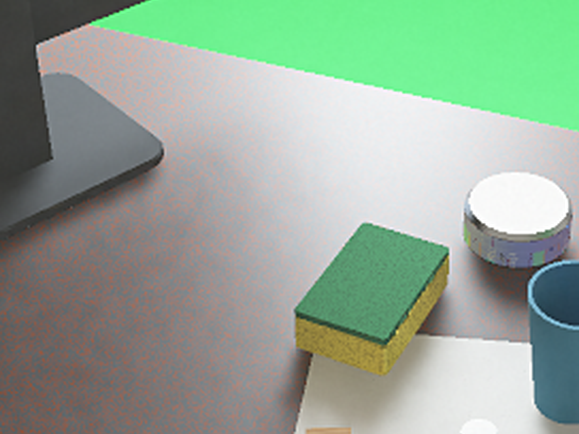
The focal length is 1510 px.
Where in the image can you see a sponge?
(371,298)

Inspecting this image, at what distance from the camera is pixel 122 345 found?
1107 mm

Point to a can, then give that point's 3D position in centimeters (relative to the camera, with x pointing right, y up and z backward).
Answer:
(518, 220), at (17.5, -0.3, -114.5)

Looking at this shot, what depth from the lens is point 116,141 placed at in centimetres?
128.5

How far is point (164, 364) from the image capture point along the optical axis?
109.0 centimetres

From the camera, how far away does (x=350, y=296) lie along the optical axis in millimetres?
1083
